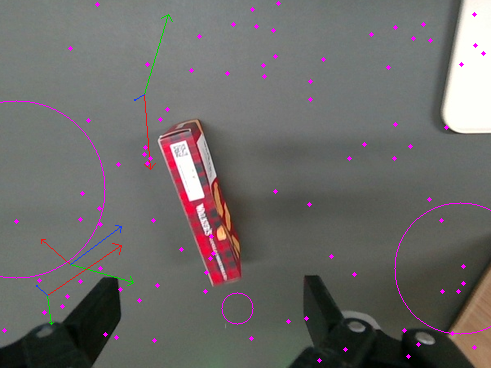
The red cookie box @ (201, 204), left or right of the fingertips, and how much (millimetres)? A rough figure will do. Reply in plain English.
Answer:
That's 25 millimeters to the left.
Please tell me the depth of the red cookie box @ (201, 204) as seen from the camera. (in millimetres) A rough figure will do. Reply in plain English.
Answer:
About 401 millimeters.
